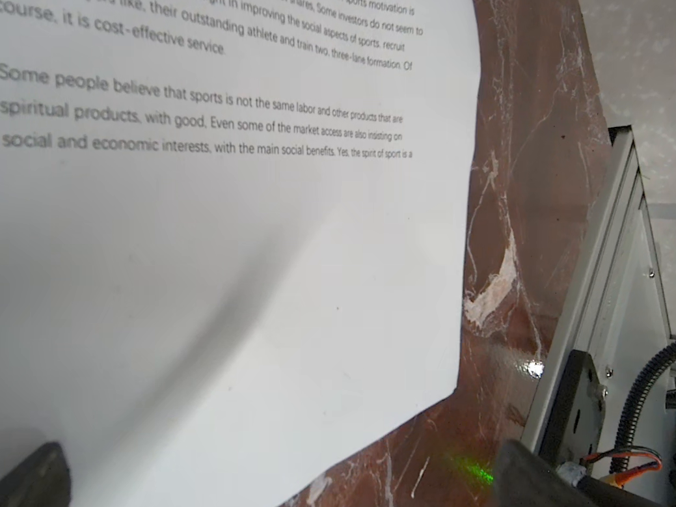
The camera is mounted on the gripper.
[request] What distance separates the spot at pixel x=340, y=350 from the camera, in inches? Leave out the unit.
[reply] 6.3
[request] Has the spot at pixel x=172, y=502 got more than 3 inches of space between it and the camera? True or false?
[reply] True.
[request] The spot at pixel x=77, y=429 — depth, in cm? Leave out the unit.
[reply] 9.5
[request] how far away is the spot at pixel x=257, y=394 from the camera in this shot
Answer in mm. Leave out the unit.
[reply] 134
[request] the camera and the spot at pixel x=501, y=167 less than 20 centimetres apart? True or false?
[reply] False.
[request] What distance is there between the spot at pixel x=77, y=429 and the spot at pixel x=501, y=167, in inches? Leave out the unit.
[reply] 8.9
